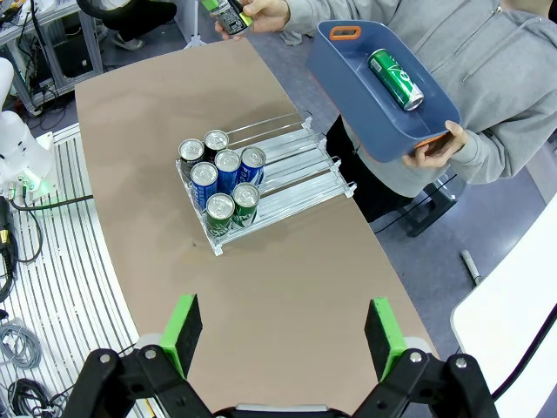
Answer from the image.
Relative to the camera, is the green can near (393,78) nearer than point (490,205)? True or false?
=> true
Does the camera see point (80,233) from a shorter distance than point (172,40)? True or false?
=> true
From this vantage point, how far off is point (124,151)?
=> approximately 28.3 in
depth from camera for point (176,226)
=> approximately 26.6 in
